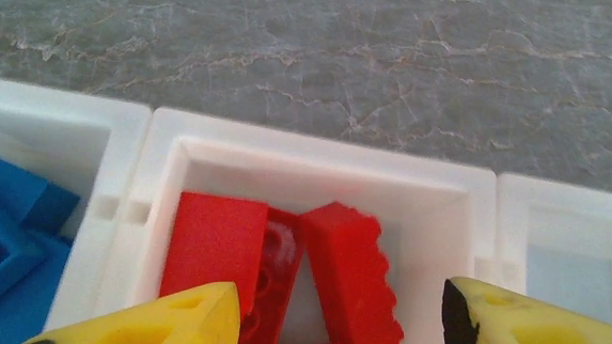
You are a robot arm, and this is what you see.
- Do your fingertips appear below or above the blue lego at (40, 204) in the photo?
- In the photo, the fingertips are below the blue lego at (40, 204).
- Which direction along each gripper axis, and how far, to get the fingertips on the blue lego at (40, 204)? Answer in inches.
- Measured from the fingertips in the gripper frame, the blue lego at (40, 204) lies 4.7 inches to the left, 0.9 inches down and 2.7 inches forward.
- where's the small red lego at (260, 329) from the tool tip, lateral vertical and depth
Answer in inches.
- 1.2 inches to the left, 2.6 inches down and 1.9 inches forward to reach the small red lego at (260, 329).
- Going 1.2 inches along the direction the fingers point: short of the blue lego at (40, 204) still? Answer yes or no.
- yes
